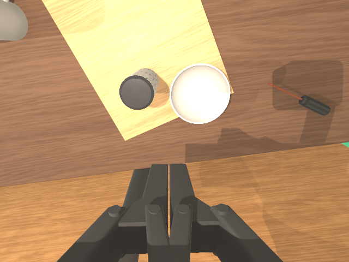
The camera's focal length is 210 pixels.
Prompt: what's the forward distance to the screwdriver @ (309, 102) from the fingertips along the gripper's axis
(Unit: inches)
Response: 12.8 inches

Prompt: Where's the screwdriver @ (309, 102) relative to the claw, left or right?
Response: right

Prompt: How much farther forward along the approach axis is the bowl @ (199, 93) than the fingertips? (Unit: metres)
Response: 0.346 metres

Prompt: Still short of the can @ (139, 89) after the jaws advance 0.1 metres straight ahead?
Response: yes

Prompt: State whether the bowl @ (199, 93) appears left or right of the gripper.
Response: right

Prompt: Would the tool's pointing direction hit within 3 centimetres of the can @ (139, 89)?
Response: no

